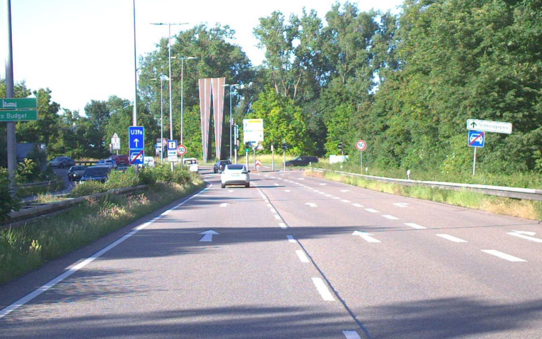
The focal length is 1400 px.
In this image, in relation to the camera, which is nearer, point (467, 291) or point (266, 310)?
point (266, 310)

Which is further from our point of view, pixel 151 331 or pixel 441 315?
pixel 441 315

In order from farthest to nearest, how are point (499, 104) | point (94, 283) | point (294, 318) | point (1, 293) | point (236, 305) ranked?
point (499, 104), point (94, 283), point (1, 293), point (236, 305), point (294, 318)

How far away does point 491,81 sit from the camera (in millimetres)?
63865

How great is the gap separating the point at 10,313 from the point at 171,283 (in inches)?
156

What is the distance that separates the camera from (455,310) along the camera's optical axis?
14.8 meters

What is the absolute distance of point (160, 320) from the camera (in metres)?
13.5

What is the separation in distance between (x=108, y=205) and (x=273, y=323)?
68.4 feet

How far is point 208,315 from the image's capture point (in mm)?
14090

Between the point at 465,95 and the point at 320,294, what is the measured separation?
4947cm

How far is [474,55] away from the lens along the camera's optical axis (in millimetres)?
65774

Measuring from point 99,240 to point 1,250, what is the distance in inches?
273

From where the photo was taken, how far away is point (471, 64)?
65536mm

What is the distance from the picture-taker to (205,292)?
1667cm

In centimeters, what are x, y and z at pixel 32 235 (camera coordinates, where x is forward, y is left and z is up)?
(2164, 369, -102)

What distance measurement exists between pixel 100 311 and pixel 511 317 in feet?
13.8

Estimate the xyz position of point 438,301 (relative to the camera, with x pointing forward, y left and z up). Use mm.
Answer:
(15751, -1885, -1470)

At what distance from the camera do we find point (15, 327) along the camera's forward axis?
13.0 meters

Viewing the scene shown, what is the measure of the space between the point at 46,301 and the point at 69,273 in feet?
13.5

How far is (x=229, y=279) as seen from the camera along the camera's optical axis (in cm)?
1848

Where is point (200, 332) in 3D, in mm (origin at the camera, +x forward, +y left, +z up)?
(12773, 645, -1475)

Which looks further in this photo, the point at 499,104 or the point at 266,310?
the point at 499,104

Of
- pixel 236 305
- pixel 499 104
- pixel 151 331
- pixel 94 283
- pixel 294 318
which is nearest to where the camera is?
pixel 151 331
